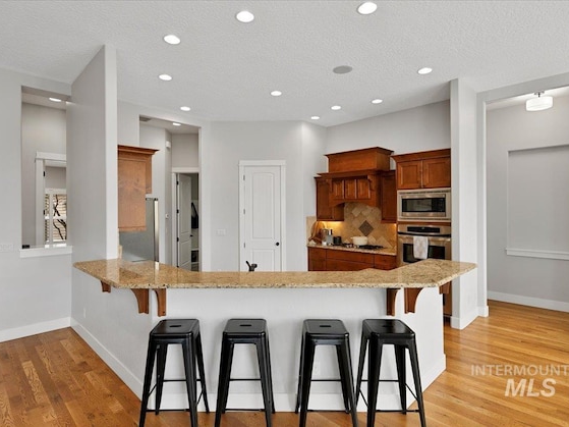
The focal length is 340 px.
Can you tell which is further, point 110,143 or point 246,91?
point 246,91

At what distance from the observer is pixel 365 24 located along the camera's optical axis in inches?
114

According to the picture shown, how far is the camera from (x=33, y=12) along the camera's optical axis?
2.60 meters

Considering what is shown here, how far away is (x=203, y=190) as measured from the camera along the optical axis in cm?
575

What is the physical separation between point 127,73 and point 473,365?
463cm

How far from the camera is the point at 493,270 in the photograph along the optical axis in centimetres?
553

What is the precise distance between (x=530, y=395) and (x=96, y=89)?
15.2ft

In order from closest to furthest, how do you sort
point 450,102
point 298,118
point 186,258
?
point 450,102 → point 298,118 → point 186,258

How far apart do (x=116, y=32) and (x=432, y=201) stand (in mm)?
4045

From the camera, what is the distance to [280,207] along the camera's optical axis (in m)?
5.83

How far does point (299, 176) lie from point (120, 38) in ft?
11.4

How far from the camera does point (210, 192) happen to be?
5.83 meters

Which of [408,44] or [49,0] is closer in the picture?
[49,0]

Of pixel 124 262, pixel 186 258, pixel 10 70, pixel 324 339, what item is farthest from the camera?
pixel 186 258

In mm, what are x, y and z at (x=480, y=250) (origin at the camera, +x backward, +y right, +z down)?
(-4631, 2592, 485)

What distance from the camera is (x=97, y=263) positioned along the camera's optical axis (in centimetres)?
293

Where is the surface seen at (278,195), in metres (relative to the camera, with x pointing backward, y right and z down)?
(-5.84, -0.11, -0.31)

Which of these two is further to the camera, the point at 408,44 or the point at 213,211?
the point at 213,211

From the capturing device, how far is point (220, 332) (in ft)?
8.09

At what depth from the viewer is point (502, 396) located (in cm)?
267

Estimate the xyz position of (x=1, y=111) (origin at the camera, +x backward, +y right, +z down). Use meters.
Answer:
(-3.57, -3.06, -1.10)

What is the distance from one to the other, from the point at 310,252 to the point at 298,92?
2695 mm

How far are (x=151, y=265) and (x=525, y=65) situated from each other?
436cm
